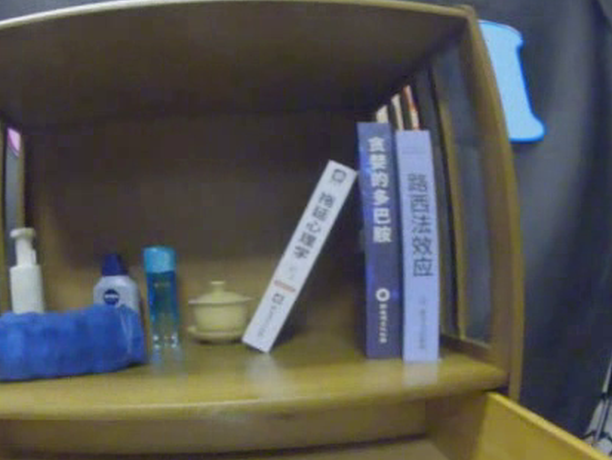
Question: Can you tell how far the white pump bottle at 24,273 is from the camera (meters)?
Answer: 0.553 meters

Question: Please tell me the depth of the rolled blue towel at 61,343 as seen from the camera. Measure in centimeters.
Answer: 41.1 centimeters

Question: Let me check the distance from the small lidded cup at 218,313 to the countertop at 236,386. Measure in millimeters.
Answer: 211 millimeters

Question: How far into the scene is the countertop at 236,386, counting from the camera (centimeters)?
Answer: 38.9 centimeters

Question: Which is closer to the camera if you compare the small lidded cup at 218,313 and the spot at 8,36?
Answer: the spot at 8,36

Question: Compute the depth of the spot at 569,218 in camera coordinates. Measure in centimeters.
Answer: 90.4 centimeters

